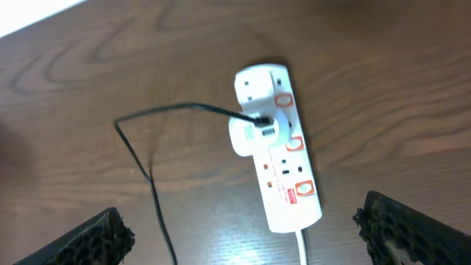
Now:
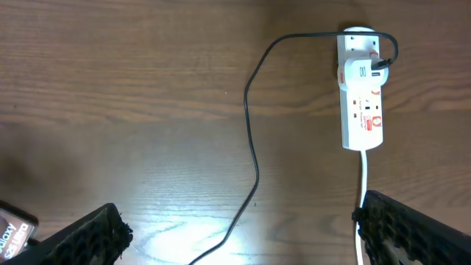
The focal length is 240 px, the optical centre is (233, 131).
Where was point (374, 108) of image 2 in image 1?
[295, 171]
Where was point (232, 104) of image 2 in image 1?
[139, 183]
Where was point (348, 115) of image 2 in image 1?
[260, 185]
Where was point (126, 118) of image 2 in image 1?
[54, 207]
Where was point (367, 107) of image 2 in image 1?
[285, 171]
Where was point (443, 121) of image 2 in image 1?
[431, 170]
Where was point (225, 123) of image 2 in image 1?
[135, 204]
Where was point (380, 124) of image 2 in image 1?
[312, 192]
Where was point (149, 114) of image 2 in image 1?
[71, 201]
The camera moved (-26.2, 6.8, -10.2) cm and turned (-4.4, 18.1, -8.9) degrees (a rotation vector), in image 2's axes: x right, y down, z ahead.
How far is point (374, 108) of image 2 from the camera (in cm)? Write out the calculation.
In image 1: (295, 171)
Lens distortion: small
Without the rotation = (295, 171) rotated by (4.4, -18.1, 8.9) degrees = (213, 154)
Disparity in x = 213 - 374 = -161 px
Pixels from centre = 213 - 233 = -20 px
Depth = (focal length · move right - pixels from centre · move ahead) / disparity = (240 · (-26.2) - (-20) · (-10.2)) / (-161) = (-6288 - 204) / (-161) = -6492 / (-161) = 40.3 cm
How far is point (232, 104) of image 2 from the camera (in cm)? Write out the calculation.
In image 1: (139, 183)
Lens distortion: small
Without the rotation = (139, 183) rotated by (4.4, -18.1, 8.9) degrees = (30, 148)
Disparity in x = 30 - 232 = -202 px
Pixels from centre = 30 - 233 = -203 px
Depth = (focal length · move right - pixels from centre · move ahead) / disparity = (240 · (-26.2) - (-203) · (-10.2)) / (-202) = (-6288 - 2070.6) / (-202) = -8358.6 / (-202) = 41.4 cm
